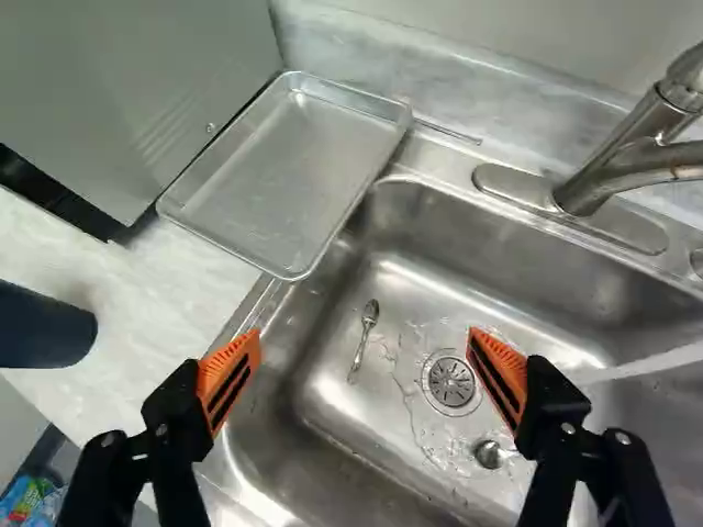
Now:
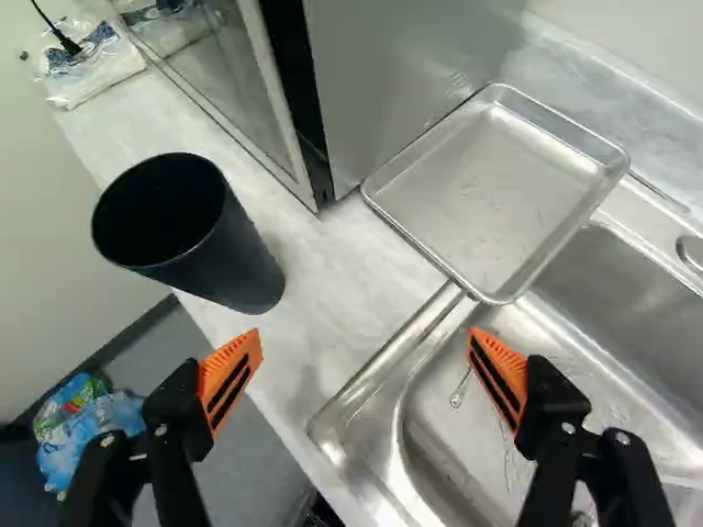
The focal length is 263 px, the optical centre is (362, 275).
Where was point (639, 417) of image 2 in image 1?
[516, 338]
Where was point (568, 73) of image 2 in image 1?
[338, 45]
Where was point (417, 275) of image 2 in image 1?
[234, 275]
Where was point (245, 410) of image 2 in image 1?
hidden
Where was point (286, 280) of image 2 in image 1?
[97, 322]
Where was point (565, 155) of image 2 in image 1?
[362, 123]
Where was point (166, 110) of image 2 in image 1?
out of view
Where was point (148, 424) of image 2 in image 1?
on the gripper
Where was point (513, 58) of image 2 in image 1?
[292, 44]
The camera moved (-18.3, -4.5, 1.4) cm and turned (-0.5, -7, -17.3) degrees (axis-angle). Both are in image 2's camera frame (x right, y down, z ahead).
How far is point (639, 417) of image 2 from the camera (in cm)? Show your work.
Match in image 1: (516, 338)
Lens distortion: too large to triangulate
Depth by eye ≈ 43.2 cm
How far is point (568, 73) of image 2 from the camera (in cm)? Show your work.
Match in image 1: (338, 45)
Lens distortion: too large to triangulate
Depth by eye ≈ 36.9 cm
